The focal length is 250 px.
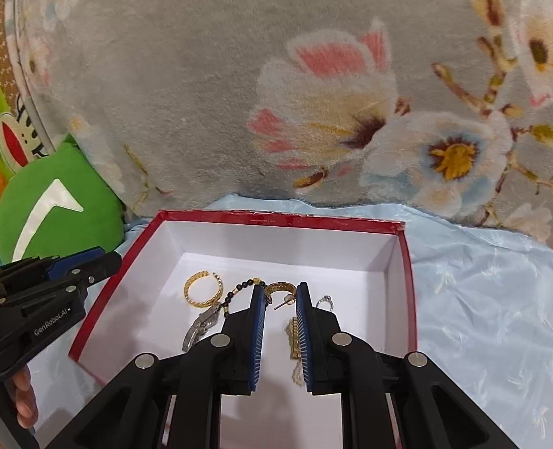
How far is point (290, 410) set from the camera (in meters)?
0.199

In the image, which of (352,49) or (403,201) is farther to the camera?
(403,201)

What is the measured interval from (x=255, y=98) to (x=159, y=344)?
0.326m

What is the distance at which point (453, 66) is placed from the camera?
16.4cm

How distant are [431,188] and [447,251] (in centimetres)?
8.7

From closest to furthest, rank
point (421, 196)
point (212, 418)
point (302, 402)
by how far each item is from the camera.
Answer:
point (212, 418) < point (302, 402) < point (421, 196)

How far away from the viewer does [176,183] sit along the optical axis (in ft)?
1.274

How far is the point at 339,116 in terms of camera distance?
0.823 ft

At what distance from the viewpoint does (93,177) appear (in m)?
0.400

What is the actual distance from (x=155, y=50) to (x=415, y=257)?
1.376ft

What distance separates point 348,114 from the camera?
0.808 feet

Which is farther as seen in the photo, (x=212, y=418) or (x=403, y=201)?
(x=403, y=201)

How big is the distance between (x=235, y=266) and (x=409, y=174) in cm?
27.3

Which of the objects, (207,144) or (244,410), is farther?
(207,144)

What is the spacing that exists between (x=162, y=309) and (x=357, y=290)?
0.267 m

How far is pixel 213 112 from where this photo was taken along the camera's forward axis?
0.285 metres

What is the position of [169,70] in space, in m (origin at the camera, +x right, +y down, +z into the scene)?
(-0.132, -0.191, 0.242)

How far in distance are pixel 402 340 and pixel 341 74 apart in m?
0.259

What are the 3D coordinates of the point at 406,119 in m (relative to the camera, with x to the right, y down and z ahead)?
(0.144, -0.118, 0.232)

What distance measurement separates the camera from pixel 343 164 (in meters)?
0.302

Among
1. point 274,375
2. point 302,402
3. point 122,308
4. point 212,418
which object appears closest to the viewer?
point 212,418

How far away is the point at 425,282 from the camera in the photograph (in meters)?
0.268

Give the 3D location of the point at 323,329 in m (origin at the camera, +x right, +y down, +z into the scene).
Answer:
(0.017, 0.039, 0.085)
